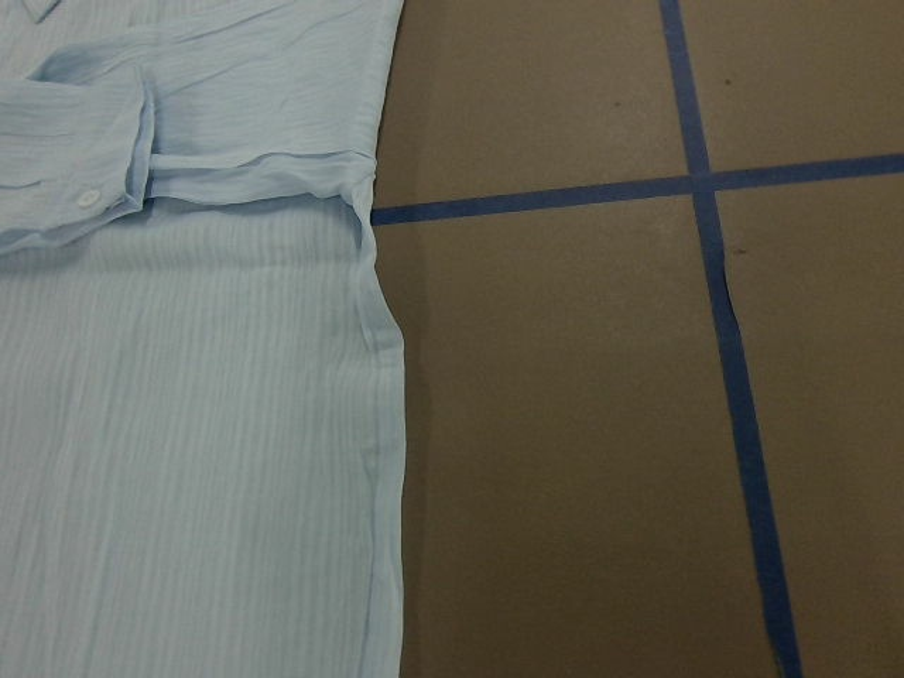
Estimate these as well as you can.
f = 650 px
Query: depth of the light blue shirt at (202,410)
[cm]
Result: Approximately 30.2 cm
